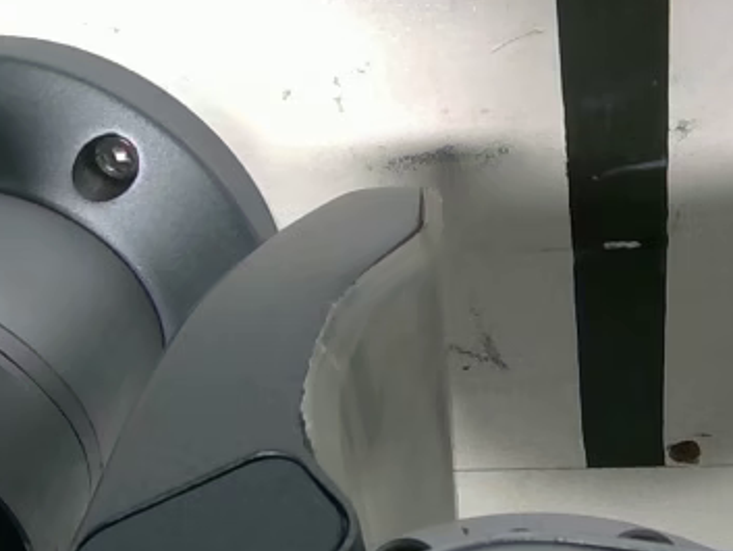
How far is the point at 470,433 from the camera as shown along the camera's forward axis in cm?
20.9

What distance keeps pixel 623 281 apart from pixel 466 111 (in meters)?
0.053

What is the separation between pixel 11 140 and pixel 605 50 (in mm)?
113

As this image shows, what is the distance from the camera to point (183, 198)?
16.6cm

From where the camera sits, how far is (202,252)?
0.170 metres

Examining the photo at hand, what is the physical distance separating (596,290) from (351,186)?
0.193ft

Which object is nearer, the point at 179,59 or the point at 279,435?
the point at 279,435

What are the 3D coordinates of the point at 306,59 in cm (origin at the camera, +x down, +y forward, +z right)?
(-4.2, 15.9, -1.1)

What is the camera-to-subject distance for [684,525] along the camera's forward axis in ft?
0.710

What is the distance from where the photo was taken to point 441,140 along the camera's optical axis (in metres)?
0.164

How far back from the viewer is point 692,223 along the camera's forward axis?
165 mm

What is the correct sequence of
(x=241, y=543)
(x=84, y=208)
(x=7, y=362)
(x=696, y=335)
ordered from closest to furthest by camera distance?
(x=241, y=543) < (x=7, y=362) < (x=84, y=208) < (x=696, y=335)

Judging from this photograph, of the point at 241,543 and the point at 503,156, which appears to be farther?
the point at 503,156

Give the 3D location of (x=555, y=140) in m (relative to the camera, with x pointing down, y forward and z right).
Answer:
(-0.027, 0.159, 0.038)

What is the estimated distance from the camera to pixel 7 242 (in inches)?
5.92

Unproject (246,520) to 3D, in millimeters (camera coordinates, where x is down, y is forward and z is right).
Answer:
(21, 70, -10)

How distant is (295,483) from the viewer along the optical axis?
0.237 feet

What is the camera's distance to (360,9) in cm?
15.1

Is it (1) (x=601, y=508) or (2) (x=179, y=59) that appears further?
(1) (x=601, y=508)

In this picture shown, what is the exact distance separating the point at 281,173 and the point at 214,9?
0.117ft

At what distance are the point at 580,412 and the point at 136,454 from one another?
0.469 feet

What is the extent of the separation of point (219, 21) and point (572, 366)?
0.110m

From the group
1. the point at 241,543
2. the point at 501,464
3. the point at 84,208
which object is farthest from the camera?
the point at 501,464
